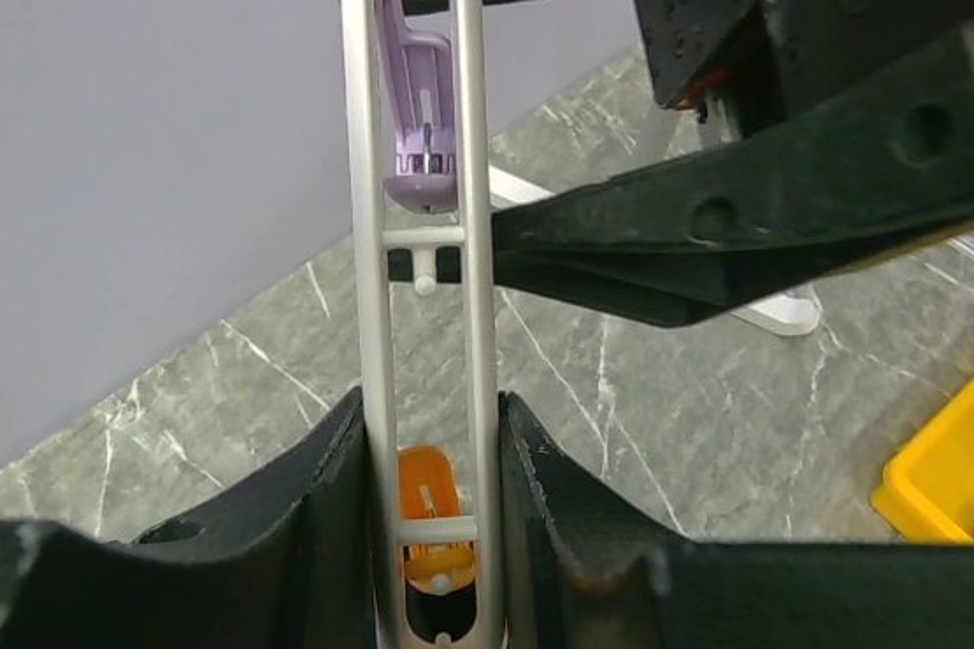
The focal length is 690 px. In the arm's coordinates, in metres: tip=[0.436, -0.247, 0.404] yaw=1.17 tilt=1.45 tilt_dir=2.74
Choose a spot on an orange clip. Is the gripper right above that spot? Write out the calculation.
Orange clip: at (434, 513)
Where the gripper would land: (442, 405)
Offset right in the picture ~ 0.000 m
Offset up in the picture ~ -0.025 m
Picture right, in the arm's axes = (cos(yaw), sin(yaw)) = (cos(1.17), sin(1.17)) = (0.390, 0.921)
Picture up, in the arm's axes = (-sin(yaw), cos(yaw)) = (-0.921, 0.390)
Move = offset right * picture right + offset up * picture up = 0.000 * (0.390, 0.921) + (-0.025) * (-0.921, 0.390) = (0.023, -0.010) m
New position = tip + move = (0.436, -0.247) + (0.023, -0.010) = (0.459, -0.257) m
Distance to move = sqrt(0.023**2 + (-0.010)**2) = 0.025 m
Lined up (within 0.02 m)? 0.025 >= 0.02, so no
